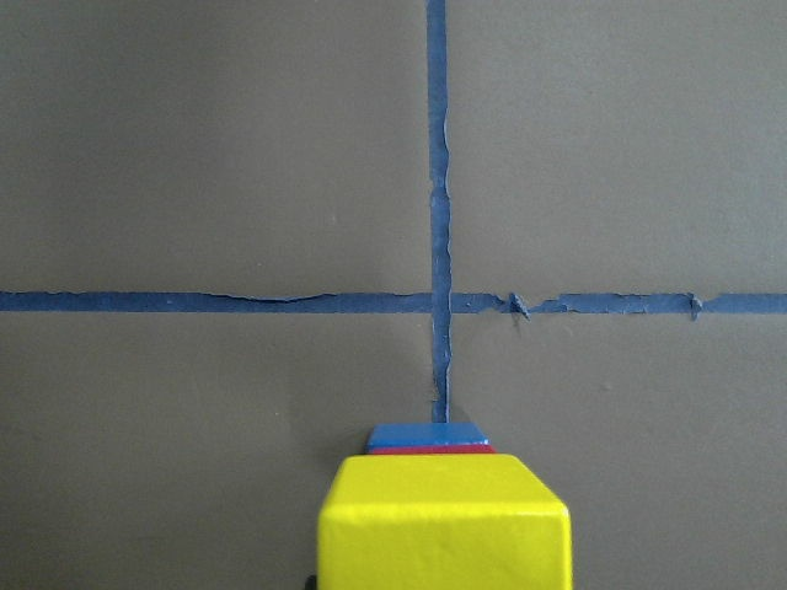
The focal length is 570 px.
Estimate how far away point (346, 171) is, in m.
0.288
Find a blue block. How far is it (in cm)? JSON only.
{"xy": [438, 433], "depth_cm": 25.3}
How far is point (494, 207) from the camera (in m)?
0.286
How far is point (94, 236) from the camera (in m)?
0.286
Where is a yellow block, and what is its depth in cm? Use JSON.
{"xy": [408, 521], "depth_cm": 12.7}
